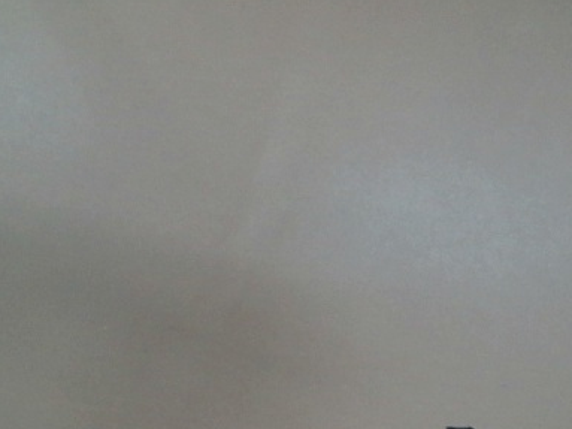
Question: Range to the point at (x=439, y=355)?
Answer: 61.1 centimetres.

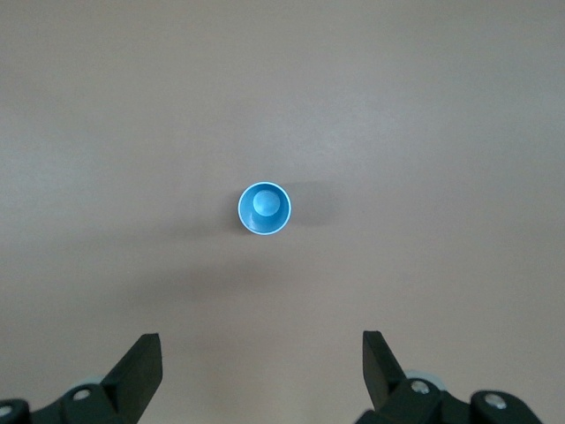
Question: Range to the point at (x=141, y=383)?
Answer: 13.0 centimetres.

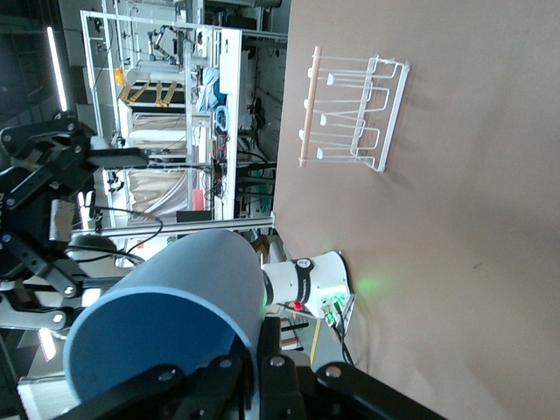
Question: Range to the point at (x=250, y=396)?
Answer: 12.9 centimetres.

